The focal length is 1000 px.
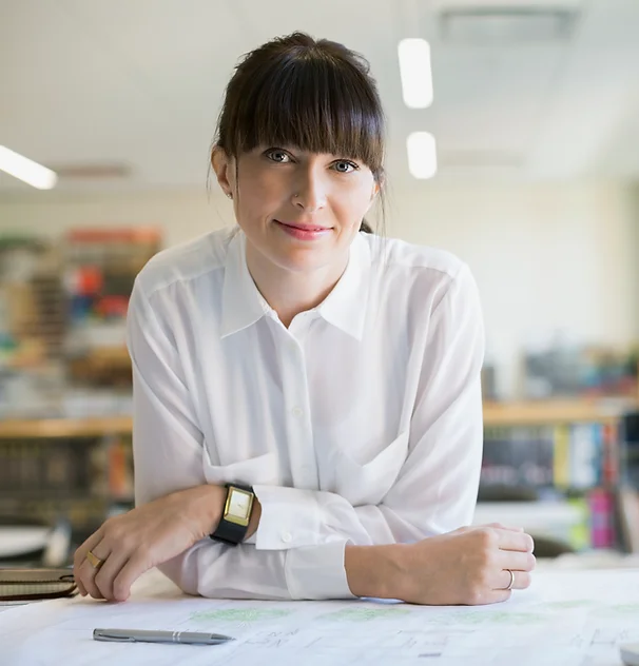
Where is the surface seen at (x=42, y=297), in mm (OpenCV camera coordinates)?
(-2143, -273, 7734)

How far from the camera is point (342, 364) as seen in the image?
1365 millimetres

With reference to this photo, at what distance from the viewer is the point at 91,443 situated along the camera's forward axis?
17.3ft

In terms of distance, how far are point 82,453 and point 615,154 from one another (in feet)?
12.9

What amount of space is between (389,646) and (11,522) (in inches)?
109

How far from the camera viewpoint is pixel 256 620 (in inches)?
41.7

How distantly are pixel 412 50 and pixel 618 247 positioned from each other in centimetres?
376

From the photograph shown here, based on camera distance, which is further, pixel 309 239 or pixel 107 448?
pixel 107 448

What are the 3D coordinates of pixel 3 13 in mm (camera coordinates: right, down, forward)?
(-1219, -1235, 3857)

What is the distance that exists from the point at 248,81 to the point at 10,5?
9.60 feet

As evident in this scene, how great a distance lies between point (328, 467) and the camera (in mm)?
1312

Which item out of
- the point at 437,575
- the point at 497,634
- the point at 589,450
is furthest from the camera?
the point at 589,450

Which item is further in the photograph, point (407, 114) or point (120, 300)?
point (120, 300)

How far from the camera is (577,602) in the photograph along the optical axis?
3.74 ft

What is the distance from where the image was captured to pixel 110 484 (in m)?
5.27

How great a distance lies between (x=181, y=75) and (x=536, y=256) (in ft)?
12.6

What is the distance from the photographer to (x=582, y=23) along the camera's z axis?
4047 mm

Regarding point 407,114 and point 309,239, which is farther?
point 407,114

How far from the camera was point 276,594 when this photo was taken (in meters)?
1.24

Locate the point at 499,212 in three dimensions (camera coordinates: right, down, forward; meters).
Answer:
(1.37, -0.92, 7.64)

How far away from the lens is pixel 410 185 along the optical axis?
755cm

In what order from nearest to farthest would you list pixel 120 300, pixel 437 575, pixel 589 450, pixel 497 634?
pixel 497 634 → pixel 437 575 → pixel 589 450 → pixel 120 300

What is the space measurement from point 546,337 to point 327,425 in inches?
256
